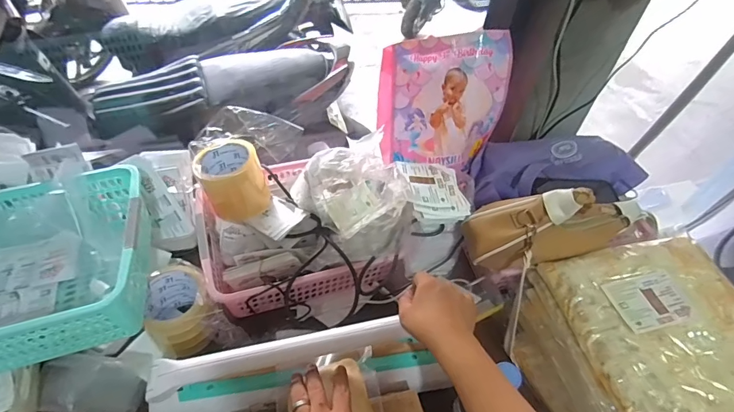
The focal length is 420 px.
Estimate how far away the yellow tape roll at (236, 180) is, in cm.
66.0
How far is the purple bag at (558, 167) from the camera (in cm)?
73.4
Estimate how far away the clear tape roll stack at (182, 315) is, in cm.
60.2
